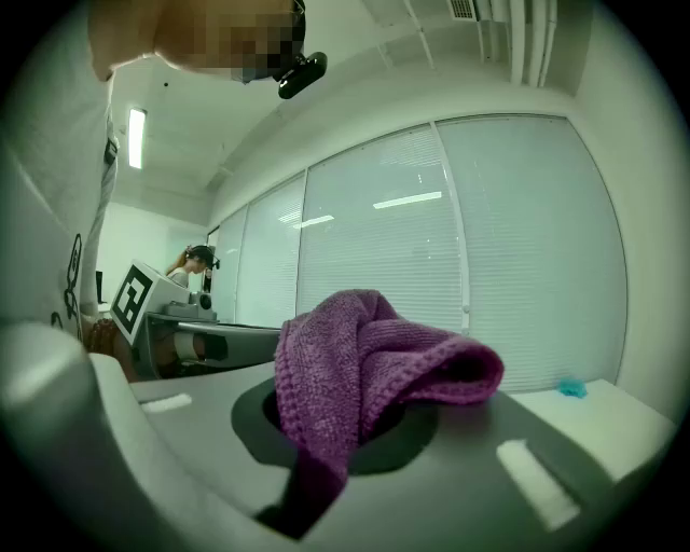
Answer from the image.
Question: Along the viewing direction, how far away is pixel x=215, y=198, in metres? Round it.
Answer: approx. 2.99 metres

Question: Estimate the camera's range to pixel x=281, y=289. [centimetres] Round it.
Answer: approx. 136 centimetres

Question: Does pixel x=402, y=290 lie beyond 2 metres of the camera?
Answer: no

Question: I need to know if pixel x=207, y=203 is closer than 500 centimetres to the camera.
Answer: yes

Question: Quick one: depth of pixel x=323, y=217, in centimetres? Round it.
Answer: approx. 120 centimetres

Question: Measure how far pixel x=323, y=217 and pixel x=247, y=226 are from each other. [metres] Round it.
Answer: approx. 1.27 metres

